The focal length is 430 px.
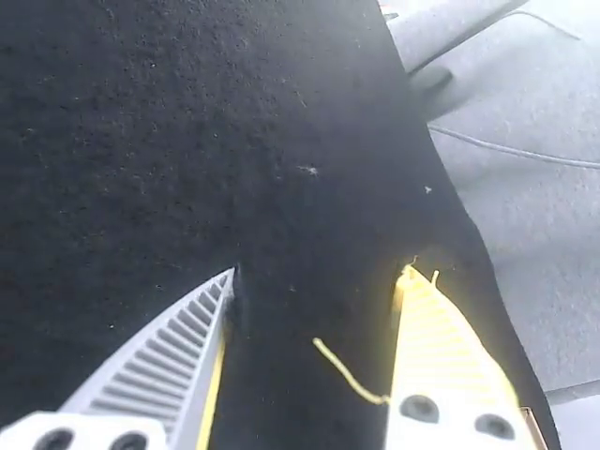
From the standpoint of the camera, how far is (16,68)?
0.523ft

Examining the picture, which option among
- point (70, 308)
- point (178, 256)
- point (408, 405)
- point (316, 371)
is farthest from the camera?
point (316, 371)

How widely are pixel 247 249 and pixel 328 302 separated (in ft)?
0.205

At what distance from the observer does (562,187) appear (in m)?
0.473

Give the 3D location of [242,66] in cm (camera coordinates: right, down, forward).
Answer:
(-2.8, -9.1, 25.4)

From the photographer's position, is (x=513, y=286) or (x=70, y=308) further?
(x=513, y=286)

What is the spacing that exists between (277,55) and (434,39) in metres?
0.312

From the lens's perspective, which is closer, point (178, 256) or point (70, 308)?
point (70, 308)

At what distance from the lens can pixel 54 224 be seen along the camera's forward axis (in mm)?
152

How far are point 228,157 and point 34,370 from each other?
0.414ft

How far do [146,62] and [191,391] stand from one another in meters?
0.166

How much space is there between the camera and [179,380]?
3.48 inches

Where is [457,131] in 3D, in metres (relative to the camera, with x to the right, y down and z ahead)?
(0.207, -0.107, 0.525)

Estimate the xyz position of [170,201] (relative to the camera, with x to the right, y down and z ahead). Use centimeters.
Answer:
(-5.2, -0.8, 18.6)

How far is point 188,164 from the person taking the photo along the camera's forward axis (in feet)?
0.655

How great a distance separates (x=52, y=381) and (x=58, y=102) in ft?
0.337

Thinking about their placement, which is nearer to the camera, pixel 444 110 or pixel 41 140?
pixel 41 140

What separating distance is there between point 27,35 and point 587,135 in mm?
504

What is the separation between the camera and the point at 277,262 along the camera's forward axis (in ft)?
0.728

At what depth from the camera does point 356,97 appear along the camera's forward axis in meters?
0.342

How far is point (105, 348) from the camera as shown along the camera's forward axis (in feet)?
0.492

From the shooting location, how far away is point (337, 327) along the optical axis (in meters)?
0.241

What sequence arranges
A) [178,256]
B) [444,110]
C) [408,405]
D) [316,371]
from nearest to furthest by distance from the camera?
[408,405] < [178,256] < [316,371] < [444,110]
